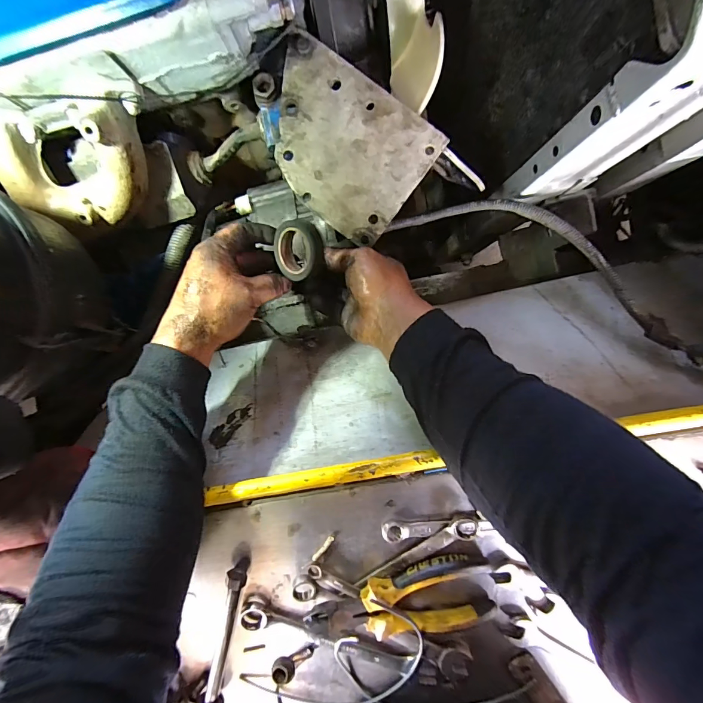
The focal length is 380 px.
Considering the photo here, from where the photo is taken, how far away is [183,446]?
0.291 m

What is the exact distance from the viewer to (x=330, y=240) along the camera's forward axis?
0.482m

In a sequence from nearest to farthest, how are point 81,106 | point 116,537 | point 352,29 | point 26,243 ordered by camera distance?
point 116,537, point 26,243, point 81,106, point 352,29

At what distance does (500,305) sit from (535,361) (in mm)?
95

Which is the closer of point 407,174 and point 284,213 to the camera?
point 407,174

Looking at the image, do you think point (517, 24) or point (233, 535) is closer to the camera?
point (233, 535)

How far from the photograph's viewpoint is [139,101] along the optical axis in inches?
15.52

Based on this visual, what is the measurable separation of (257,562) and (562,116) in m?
0.482

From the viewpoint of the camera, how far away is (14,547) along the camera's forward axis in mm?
295

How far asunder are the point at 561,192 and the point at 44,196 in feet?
1.887

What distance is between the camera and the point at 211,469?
36.7cm

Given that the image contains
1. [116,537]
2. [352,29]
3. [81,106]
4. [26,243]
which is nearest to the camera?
[116,537]

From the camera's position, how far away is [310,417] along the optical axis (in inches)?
15.35

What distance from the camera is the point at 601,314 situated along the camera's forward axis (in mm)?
425

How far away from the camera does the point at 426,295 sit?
0.606 meters

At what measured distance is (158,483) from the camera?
0.890 ft

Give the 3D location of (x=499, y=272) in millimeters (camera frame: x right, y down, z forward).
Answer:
(229, -121, 604)

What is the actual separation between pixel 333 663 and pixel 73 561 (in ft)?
0.814

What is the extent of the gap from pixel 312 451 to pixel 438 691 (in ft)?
0.786

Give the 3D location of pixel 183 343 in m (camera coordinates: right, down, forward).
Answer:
(-0.140, -0.006, 0.308)

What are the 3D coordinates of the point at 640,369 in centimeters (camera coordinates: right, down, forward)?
(27.3, 1.9, 36.7)

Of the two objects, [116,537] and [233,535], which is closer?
[116,537]

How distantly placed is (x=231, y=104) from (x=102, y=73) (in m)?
0.136
